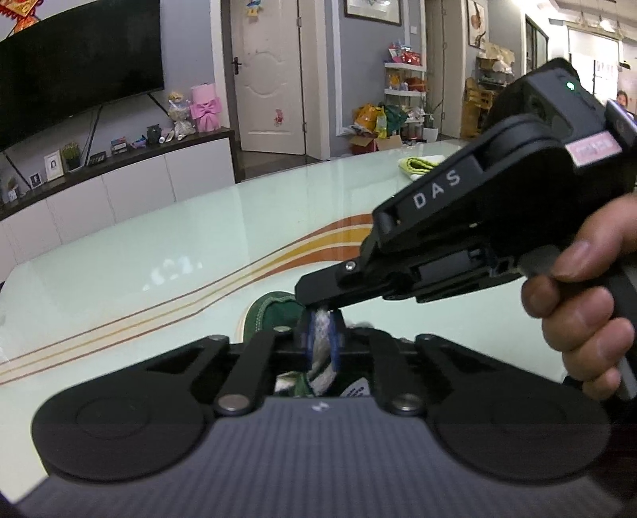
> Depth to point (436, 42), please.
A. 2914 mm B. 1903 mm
A.
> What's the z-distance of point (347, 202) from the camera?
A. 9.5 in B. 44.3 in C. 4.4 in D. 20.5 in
D.
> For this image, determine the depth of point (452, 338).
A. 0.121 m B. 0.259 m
B.
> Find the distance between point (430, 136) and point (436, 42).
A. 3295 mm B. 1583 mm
B.
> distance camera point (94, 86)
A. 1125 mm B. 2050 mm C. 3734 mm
A.
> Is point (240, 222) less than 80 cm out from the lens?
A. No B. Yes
B.
